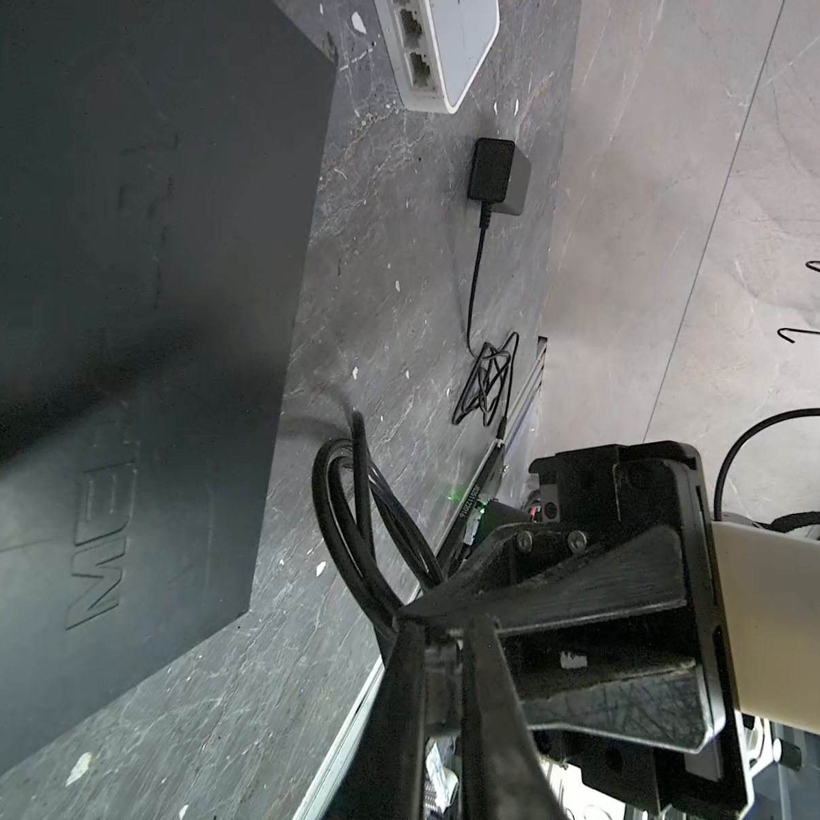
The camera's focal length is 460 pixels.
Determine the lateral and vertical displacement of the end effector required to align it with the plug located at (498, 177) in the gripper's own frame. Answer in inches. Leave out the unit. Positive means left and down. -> (-1.5, -2.7)
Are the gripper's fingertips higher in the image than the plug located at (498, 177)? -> no
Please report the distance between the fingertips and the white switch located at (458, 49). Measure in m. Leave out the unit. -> 0.212
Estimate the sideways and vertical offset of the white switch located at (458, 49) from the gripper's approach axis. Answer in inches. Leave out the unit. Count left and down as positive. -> (-0.3, -4.7)
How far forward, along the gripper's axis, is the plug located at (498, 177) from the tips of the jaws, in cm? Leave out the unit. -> 25.1
